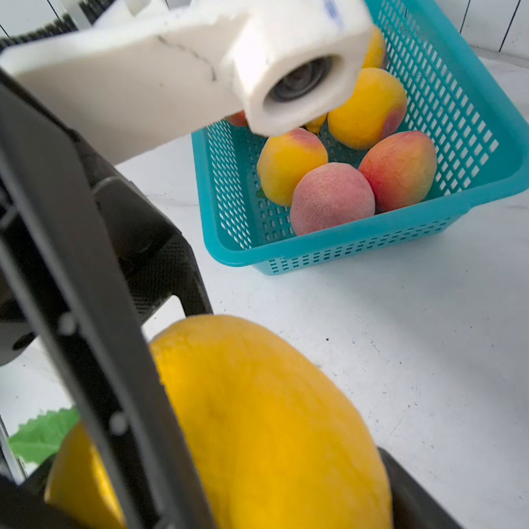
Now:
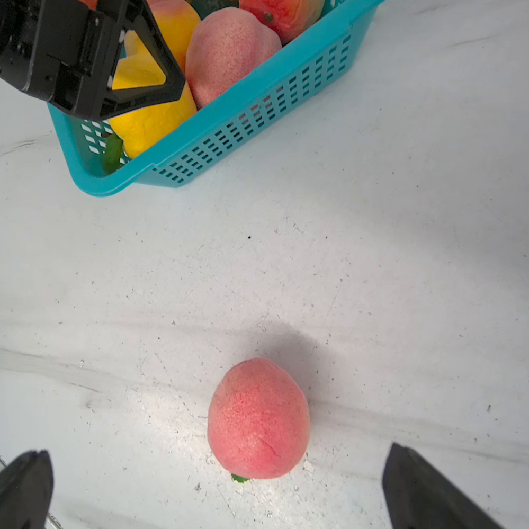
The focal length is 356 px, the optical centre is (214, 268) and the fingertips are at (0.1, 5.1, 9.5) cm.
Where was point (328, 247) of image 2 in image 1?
[401, 372]
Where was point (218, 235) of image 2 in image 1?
[298, 328]
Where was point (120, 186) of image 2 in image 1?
[248, 264]
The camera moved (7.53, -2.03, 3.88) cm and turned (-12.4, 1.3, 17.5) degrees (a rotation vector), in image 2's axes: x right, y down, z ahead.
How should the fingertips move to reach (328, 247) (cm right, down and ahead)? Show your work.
Same point in image 1: (401, 372)
Lens distortion: small
Corrected for the turn = (401, 372) rotated by (12.4, -1.3, -17.5) degrees = (397, 236)
Shift in x = 397 - 328 = 69 px
Pixels from centre = 397 - 214 = 183 px
Depth = (focal length · move right - pixels from centre · move ahead) / shift = (356 · 7.53 - 183 · 3.88) / 69 = (2680.68 - 710.04) / 69 = 1970.64 / 69 = 28.6 cm
Right of the camera = (x - centre x) · depth / focal length = (328 - 214) · 28.6 / 356 = 9.2 cm
Down from the camera = (y - centre y) · depth / focal length = (247 - 268) · 28.6 / 356 = -1.7 cm
Offset = (right, down, depth) - fingertips = (9.2, -1.7, 28.6) - (0.1, 5.1, 9.5) = (9.1, -6.8, 19.1) cm
Between the fingers? no
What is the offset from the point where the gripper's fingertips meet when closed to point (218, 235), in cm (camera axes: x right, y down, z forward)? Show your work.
Same point in image 1: (298, 328)
Lens distortion: small
Corrected for the turn = (298, 328) rotated by (12.4, -1.3, -17.5) degrees = (292, 225)
Shift in x = 292 - 218 = 74 px
Pixels from centre = 292 - 214 = 78 px
Depth = (focal length · move right - pixels from centre · move ahead) / shift = (356 · 7.53 - 78 · 3.88) / 74 = (2680.68 - 302.64) / 74 = 2378.04 / 74 = 32.1 cm
Right of the camera ≈ 0.4 cm
Down from the camera ≈ -2.8 cm
Offset = (right, down, depth) - fingertips = (0.4, -2.8, 32.1) - (0.1, 5.1, 9.5) = (0.3, -7.9, 22.6) cm
Between the fingers? no
